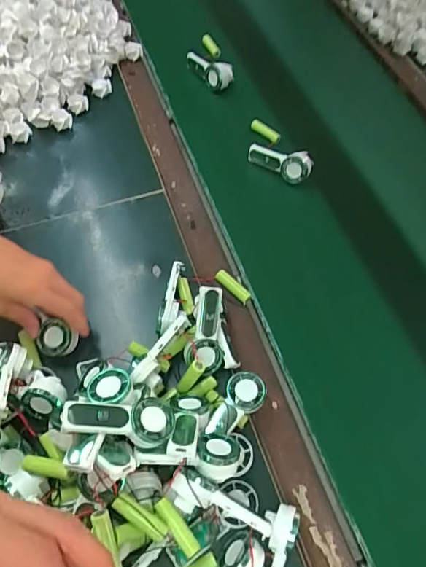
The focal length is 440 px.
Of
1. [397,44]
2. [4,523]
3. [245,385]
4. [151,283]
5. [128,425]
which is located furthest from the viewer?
[397,44]

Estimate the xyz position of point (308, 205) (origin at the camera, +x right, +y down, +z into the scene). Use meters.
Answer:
(0.140, -0.114, 0.645)

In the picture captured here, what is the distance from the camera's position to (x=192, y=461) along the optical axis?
385 mm

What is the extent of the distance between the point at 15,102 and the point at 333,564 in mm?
734

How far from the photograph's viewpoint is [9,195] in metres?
0.616

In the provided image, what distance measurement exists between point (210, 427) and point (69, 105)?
539 millimetres

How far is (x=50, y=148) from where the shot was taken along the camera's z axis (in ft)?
2.150

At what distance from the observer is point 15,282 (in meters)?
0.435

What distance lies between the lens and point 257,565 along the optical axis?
378mm

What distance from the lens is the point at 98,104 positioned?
0.710 m

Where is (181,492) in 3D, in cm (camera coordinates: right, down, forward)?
(-2.7, 17.8, 37.4)

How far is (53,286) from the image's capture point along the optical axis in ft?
1.469

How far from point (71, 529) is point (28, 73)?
65.7 centimetres

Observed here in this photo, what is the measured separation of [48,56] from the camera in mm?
688

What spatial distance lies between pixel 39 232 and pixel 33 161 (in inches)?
5.37

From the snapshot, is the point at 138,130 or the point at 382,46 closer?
the point at 138,130

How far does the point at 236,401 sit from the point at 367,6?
0.863 meters

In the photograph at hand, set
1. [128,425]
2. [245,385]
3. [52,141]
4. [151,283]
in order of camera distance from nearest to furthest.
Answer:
1. [128,425]
2. [245,385]
3. [151,283]
4. [52,141]

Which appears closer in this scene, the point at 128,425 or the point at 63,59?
the point at 128,425

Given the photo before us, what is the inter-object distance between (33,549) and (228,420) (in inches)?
8.40

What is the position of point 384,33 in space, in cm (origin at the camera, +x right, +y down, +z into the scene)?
(32.9, -48.3, 84.7)

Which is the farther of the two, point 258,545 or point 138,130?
point 138,130

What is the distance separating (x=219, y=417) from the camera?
17.10 inches
